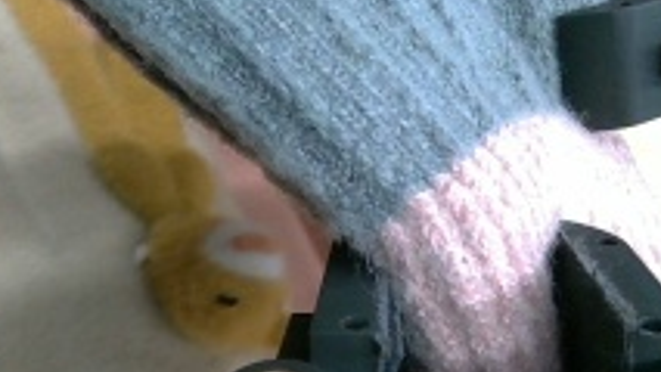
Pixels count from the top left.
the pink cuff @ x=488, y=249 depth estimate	3 in
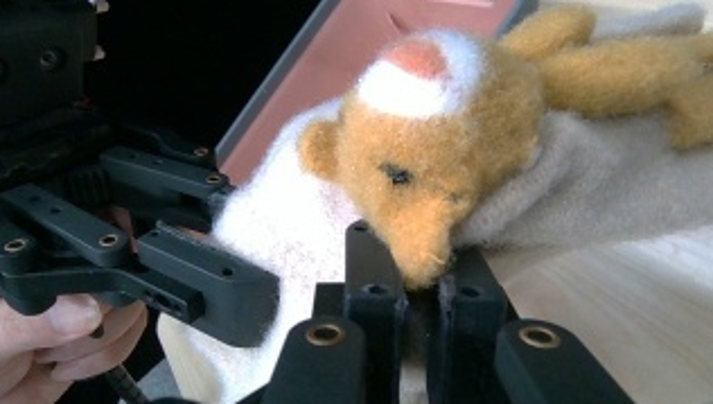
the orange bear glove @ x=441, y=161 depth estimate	3 in
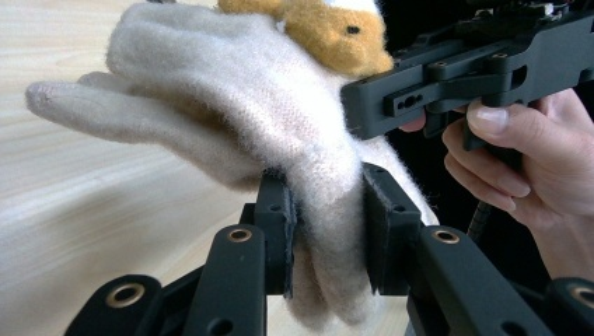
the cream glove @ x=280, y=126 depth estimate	3 in
